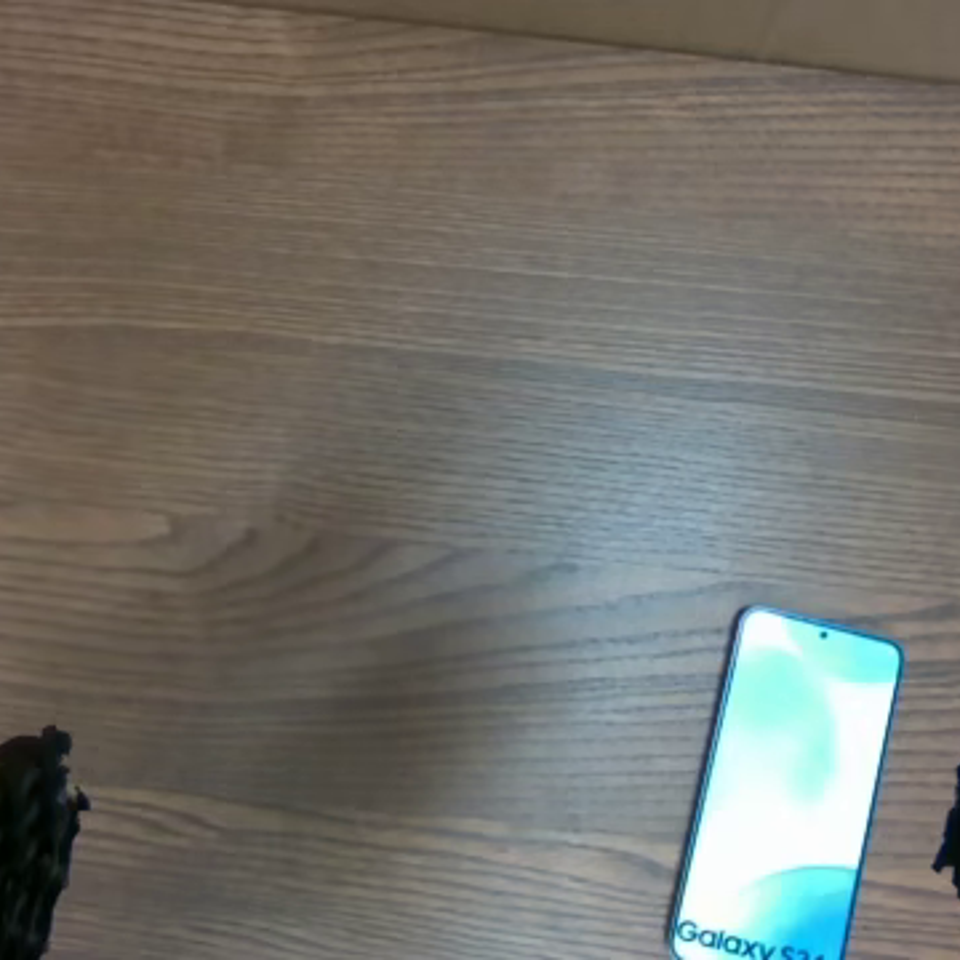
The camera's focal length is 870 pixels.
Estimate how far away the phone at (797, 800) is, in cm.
38.2
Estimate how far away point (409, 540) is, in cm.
39.8
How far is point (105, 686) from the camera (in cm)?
38.8
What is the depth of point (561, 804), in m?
0.385
